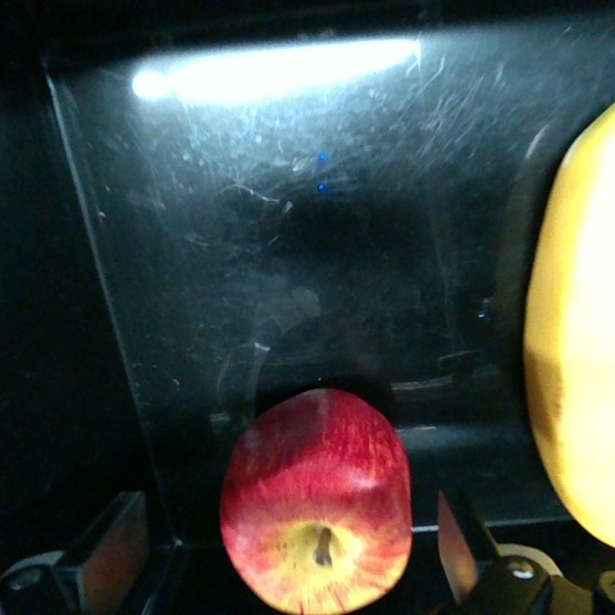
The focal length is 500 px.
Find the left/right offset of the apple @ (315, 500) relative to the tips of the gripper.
It comes to 0.007 meters right.
